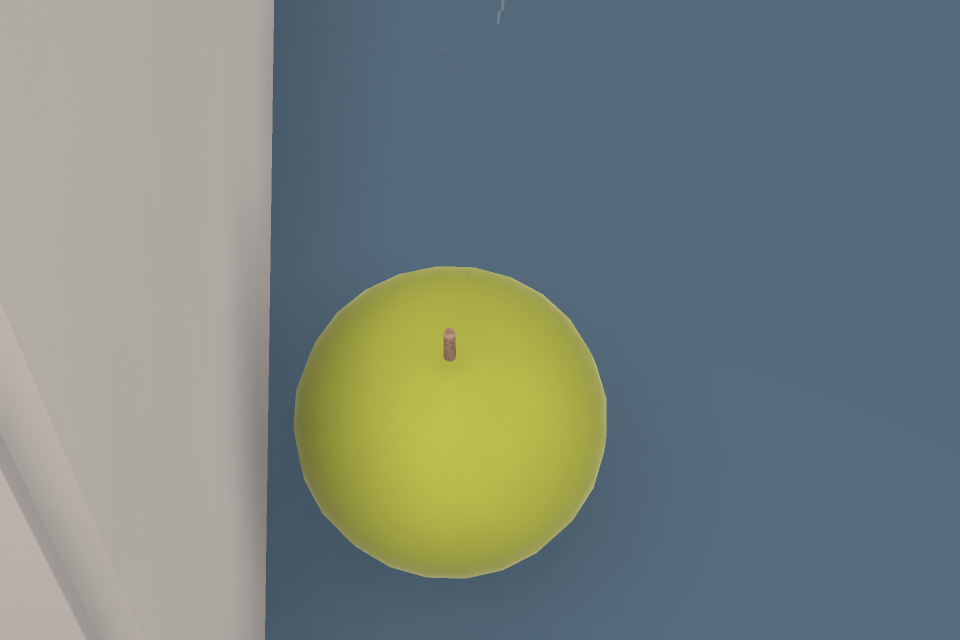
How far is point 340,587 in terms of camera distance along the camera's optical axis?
46.0 cm

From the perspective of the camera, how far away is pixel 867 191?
1.672 feet

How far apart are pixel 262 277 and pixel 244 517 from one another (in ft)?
0.258

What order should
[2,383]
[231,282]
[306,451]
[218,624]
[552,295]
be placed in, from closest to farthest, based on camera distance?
[2,383] < [218,624] < [231,282] < [306,451] < [552,295]

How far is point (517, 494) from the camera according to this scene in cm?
41.7

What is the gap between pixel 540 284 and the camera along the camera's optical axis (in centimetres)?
49.7

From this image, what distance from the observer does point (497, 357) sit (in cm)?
41.7

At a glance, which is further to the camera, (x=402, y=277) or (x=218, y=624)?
(x=402, y=277)

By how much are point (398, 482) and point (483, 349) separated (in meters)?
0.032

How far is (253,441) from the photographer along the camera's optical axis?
43.9 centimetres

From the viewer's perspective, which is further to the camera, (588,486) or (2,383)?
(588,486)

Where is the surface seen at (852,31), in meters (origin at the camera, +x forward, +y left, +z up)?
(0.533, -0.098, 0.076)

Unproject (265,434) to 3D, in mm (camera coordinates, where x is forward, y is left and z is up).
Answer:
(470, 50, -27)

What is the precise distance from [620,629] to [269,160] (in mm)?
147

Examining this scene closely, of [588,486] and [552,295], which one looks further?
[552,295]

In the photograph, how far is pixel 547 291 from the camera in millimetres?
496

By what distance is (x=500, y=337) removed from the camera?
42.0 cm

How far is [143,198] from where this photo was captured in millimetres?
281

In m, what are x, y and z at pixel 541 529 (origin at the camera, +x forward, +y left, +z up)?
(0.426, -0.013, -0.044)

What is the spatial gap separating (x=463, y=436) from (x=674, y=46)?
0.530 ft

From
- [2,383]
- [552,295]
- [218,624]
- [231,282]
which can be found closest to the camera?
[2,383]

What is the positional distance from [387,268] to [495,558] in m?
0.098

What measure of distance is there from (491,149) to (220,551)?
0.178 m
